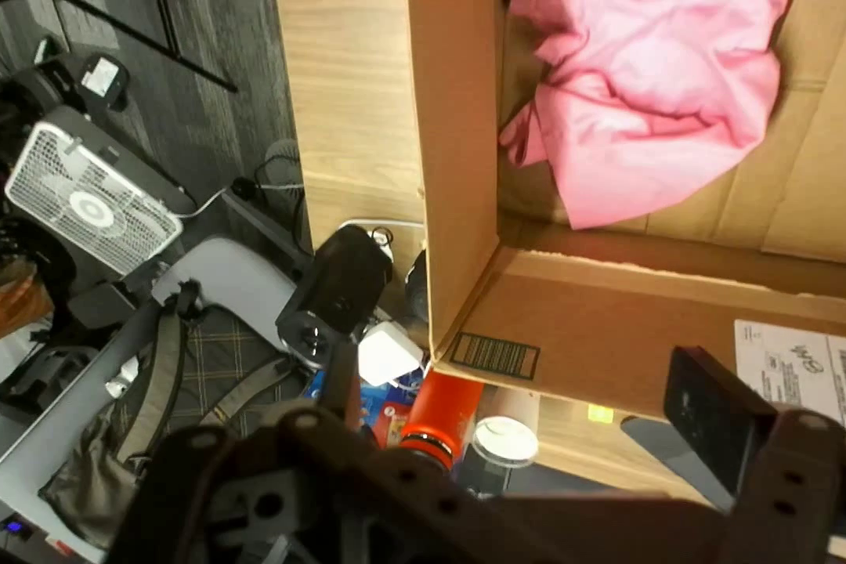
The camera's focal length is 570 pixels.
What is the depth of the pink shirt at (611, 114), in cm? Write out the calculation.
Real span ≈ 22.8 cm
Endpoints: (516, 114), (769, 114)
Apparent span = 769 - 516 = 253 px
Depth = focal length × real span / apparent span = 570 × 22.8 / 253 = 51.4 cm
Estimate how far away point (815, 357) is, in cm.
49.4
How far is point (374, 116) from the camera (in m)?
0.692
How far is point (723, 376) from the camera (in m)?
0.137
